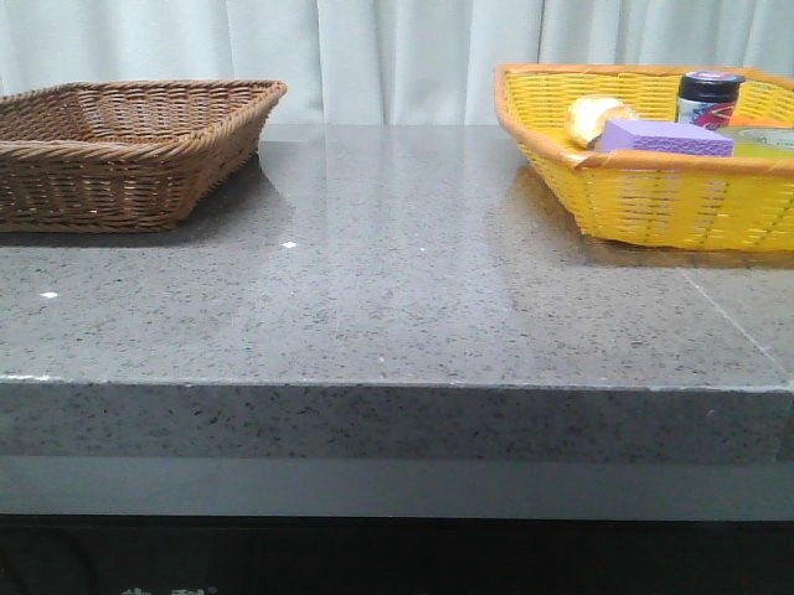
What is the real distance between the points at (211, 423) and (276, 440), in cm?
2.8
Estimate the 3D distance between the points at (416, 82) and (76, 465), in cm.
65.8
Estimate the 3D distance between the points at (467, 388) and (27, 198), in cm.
31.3
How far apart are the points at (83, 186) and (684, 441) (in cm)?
36.2
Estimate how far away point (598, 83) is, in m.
0.669
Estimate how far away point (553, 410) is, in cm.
25.3
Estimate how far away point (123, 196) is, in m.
0.385
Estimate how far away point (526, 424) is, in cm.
25.6
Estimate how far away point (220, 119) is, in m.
0.668
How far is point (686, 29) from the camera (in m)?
0.789
